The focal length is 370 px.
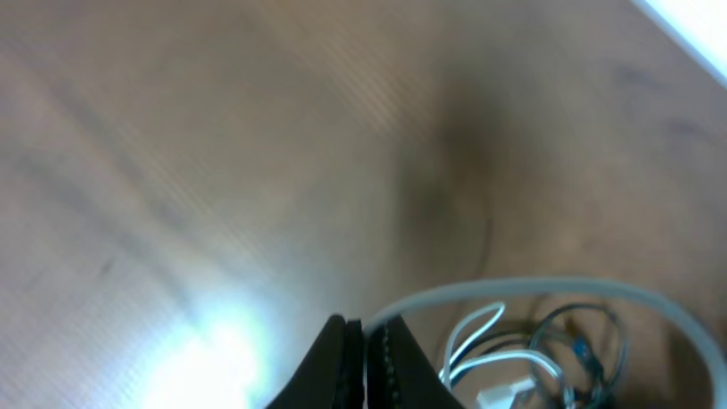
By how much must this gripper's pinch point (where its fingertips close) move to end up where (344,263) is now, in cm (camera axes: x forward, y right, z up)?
(25.0, -1.9, -2.0)

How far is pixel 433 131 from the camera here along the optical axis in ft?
1.23

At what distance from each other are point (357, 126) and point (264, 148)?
0.09 metres

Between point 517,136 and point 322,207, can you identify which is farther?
point 517,136

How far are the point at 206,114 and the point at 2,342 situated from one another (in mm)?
253

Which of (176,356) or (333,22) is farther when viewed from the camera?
(333,22)

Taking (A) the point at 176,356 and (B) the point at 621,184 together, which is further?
(B) the point at 621,184

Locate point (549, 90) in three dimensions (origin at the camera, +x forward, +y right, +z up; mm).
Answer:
(398, 198, 125)

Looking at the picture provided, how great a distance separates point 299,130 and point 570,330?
13.06 inches

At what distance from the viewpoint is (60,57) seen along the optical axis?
13.43 inches

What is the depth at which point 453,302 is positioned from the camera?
352mm

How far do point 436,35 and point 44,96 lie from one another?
0.38 meters

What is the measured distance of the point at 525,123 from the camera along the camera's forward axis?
0.39 m

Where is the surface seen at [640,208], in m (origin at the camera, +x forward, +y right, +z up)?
(0.391, 0.293, -0.003)

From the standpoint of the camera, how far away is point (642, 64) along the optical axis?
0.42 m

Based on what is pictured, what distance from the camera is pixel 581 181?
0.39m

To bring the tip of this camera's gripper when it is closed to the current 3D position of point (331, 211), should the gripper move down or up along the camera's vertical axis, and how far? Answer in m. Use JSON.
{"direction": "up", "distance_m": 0.027}

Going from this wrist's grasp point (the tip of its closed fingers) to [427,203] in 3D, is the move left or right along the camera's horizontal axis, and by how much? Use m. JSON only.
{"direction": "right", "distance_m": 0.061}

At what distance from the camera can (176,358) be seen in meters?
0.32

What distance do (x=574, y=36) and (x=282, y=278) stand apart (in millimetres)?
410

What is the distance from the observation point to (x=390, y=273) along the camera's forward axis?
349 millimetres

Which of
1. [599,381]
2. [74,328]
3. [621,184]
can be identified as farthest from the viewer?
[621,184]

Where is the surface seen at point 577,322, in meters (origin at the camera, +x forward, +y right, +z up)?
(0.364, 0.210, -0.116)

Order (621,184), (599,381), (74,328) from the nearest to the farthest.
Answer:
(74,328)
(599,381)
(621,184)

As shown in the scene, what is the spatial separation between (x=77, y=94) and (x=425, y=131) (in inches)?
13.00

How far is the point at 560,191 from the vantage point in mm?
382

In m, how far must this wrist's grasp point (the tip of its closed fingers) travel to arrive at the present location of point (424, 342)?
0.27
